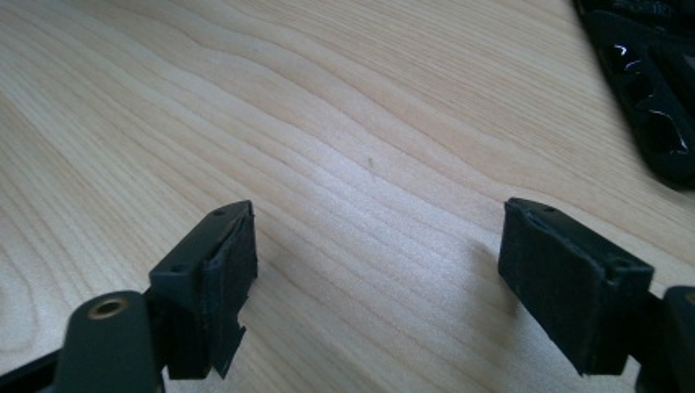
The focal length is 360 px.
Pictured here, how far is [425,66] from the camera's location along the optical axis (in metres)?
0.148

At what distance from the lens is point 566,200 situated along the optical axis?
0.116 meters

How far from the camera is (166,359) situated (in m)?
0.062

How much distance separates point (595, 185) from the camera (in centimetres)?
11.9

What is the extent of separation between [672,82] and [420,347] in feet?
0.428

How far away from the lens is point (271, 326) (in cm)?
9.7

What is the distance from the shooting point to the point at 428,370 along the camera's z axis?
92 mm

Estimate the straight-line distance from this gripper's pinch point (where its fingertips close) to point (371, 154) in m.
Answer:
0.025

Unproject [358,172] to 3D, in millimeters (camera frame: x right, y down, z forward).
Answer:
(4, -8, 122)

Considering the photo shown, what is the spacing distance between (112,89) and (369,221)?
0.384 feet

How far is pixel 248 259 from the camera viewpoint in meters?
0.085

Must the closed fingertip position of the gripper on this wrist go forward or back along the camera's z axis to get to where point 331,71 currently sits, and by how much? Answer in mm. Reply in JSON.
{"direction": "forward", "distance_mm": 34}

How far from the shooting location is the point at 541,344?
0.310 feet

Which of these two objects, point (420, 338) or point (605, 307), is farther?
point (420, 338)

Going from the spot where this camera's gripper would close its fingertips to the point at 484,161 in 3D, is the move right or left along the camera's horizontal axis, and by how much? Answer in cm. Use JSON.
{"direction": "right", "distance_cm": 3.9}

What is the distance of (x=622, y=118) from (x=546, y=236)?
9.7cm

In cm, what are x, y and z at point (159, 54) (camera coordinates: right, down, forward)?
(-8.0, -6.1, 15.2)

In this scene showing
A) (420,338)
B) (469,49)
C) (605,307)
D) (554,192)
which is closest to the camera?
(605,307)

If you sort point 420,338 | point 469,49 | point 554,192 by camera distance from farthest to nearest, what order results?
point 469,49
point 554,192
point 420,338

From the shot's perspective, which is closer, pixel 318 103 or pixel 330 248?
pixel 330 248

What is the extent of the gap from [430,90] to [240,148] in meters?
0.077

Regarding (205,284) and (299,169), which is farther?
(299,169)

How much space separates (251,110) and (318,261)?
0.066 metres

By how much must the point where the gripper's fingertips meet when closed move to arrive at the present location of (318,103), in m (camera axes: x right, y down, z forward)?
(-0.020, -0.042, 0.025)

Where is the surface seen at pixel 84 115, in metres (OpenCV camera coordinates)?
(-0.100, -0.031, 0.135)

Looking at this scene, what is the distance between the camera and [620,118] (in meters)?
0.133

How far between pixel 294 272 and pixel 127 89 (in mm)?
105
